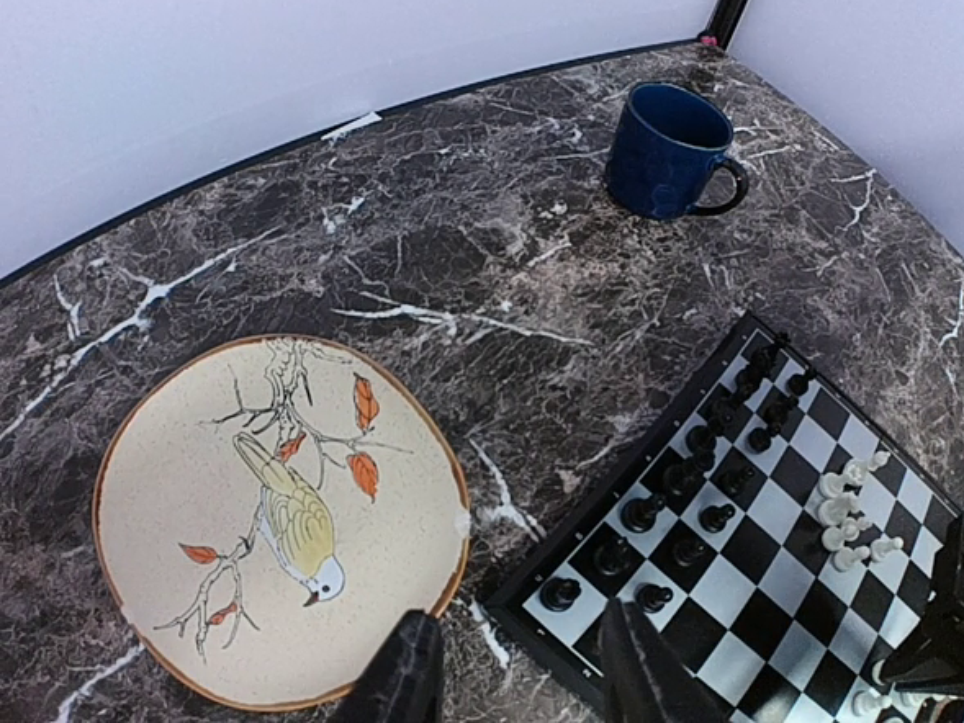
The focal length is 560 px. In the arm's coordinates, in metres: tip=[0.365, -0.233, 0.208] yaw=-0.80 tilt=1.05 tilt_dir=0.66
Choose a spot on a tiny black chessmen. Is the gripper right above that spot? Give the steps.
Tiny black chessmen: pixel (699, 530)
Spot straight below the gripper: (451, 662)
Error right in the image ≈ 0.135 m
Error up in the image ≈ 0.068 m
Image right, in the arm's axes = (cos(yaw), sin(yaw)) = (cos(-0.80), sin(-0.80)) = (0.697, -0.717)
Image up, in the arm's axes = (-sin(yaw), cos(yaw)) = (0.717, 0.697)
Move = error right · image right + error up · image up = 0.135 · (0.697, -0.717) + 0.068 · (0.717, 0.697) = (0.143, -0.049) m
Goal = tip + move = (0.365, -0.233) + (0.143, -0.049) = (0.508, -0.282) m
Distance to move = √(0.143² + (-0.049)²) = 0.151 m
Lined up (within 0.02 m)? 0.151 ≥ 0.02, so no
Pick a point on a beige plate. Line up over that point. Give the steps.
Beige plate: pixel (279, 481)
Spot straight below the gripper: (451, 662)
Error right in the image ≈ -0.097 m
Error up in the image ≈ 0.087 m
Image right, in the arm's axes = (cos(yaw), sin(yaw)) = (cos(-0.80), sin(-0.80)) = (0.697, -0.717)
Image up, in the arm's axes = (-sin(yaw), cos(yaw)) = (0.717, 0.697)
Move = error right · image right + error up · image up = -0.097 · (0.697, -0.717) + 0.087 · (0.717, 0.697) = (-0.005, 0.130) m
Goal = tip + move = (0.365, -0.233) + (-0.005, 0.130) = (0.360, -0.103) m
Distance to move = √((-0.005)² + 0.130²) = 0.130 m
Lined up to begin with (within 0.02 m)? 0.130 ≥ 0.02, so no
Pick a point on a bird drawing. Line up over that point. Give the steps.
Bird drawing: pixel (297, 525)
Spot straight below the gripper: (451, 662)
Error right in the image ≈ -0.083 m
Error up in the image ≈ 0.064 m
Image right, in the arm's axes = (cos(yaw), sin(yaw)) = (cos(-0.80), sin(-0.80)) = (0.697, -0.717)
Image up, in the arm's axes = (-sin(yaw), cos(yaw)) = (0.717, 0.697)
Move = error right · image right + error up · image up = -0.083 · (0.697, -0.717) + 0.064 · (0.717, 0.697) = (-0.012, 0.104) m
Goal = tip + move = (0.365, -0.233) + (-0.012, 0.104) = (0.353, -0.129) m
Distance to move = √((-0.012)² + 0.104²) = 0.105 m
Lined up to begin with (within 0.02 m)? 0.105 ≥ 0.02, so no
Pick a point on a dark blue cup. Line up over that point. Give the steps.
Dark blue cup: pixel (663, 184)
Spot straight below the gripper: (451, 662)
Error right in the image ≈ 0.145 m
Error up in the image ≈ 0.323 m
Image right, in the arm's axes = (cos(yaw), sin(yaw)) = (cos(-0.80), sin(-0.80)) = (0.697, -0.717)
Image up, in the arm's axes = (-sin(yaw), cos(yaw)) = (0.717, 0.697)
Move = error right · image right + error up · image up = 0.145 · (0.697, -0.717) + 0.323 · (0.717, 0.697) = (0.333, 0.121) m
Goal = tip + move = (0.365, -0.233) + (0.333, 0.121) = (0.698, -0.112) m
Distance to move = √(0.333² + 0.121²) = 0.354 m
Lined up to begin with (within 0.02 m)? 0.354 ≥ 0.02, so no
